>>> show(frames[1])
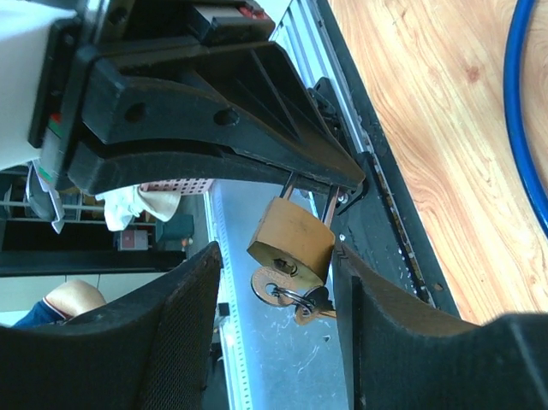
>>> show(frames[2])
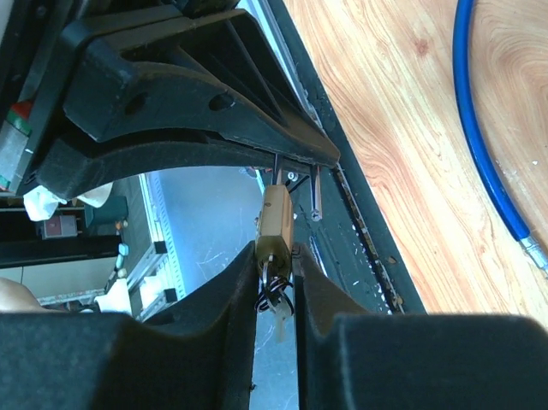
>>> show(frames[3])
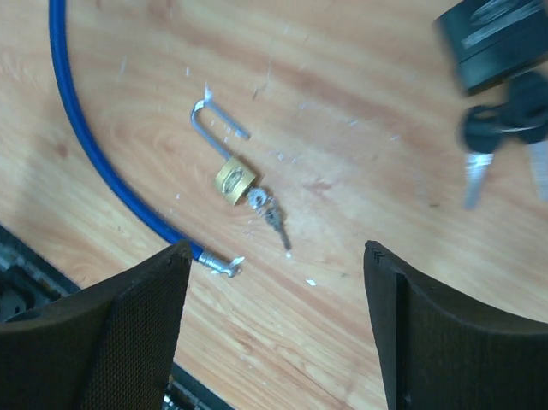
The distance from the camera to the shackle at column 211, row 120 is 29.3cm.
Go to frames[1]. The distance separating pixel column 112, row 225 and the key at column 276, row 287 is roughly 90.8cm.
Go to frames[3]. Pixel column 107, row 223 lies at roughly 35.0cm from the camera.
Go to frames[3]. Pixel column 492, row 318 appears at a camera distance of 7.2cm.
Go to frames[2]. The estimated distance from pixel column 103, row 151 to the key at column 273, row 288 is 6.8cm.
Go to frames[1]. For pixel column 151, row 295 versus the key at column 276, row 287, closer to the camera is pixel column 151, row 295.
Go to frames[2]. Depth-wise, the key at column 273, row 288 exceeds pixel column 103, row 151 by 2.2cm.
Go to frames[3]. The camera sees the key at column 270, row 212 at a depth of 28.1cm.
